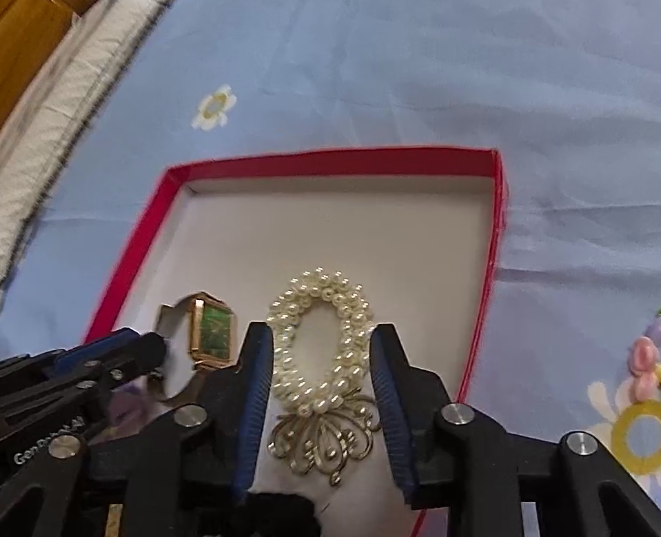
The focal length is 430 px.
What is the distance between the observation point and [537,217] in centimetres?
15.6

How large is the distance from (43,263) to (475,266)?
41.3 cm

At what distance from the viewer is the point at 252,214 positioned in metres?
0.24

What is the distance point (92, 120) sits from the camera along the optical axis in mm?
466

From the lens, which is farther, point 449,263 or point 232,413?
point 449,263

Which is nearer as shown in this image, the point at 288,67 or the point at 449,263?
the point at 449,263

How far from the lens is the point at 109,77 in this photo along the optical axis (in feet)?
1.58

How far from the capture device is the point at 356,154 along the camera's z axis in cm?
18.6

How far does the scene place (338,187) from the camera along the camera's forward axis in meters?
0.21

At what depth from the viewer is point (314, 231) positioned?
0.685 ft

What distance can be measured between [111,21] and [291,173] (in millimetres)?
514

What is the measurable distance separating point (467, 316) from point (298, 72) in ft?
0.69

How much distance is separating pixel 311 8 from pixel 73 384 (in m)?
0.32

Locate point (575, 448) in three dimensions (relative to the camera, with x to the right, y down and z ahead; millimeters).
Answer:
(49, 37, 70)

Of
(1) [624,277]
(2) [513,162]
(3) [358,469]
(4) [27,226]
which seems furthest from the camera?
(4) [27,226]

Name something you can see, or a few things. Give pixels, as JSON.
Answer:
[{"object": "pearl bracelet", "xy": [323, 347]}]

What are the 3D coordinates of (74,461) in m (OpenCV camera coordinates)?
(-0.048, 0.038, 0.064)

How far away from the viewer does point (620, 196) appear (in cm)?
13.9
